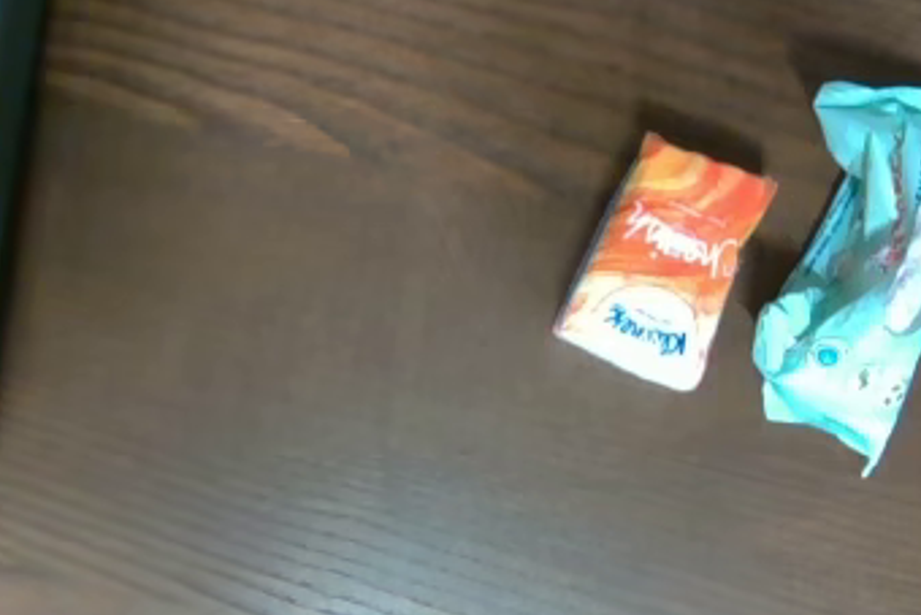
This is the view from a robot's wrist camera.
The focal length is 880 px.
which way would the little orange packet have to go, left or right, to be in the middle of the frame horizontally?
left
Quick check: is the little orange packet too wide for fingers that open to 7 cm? (Y/N)
N
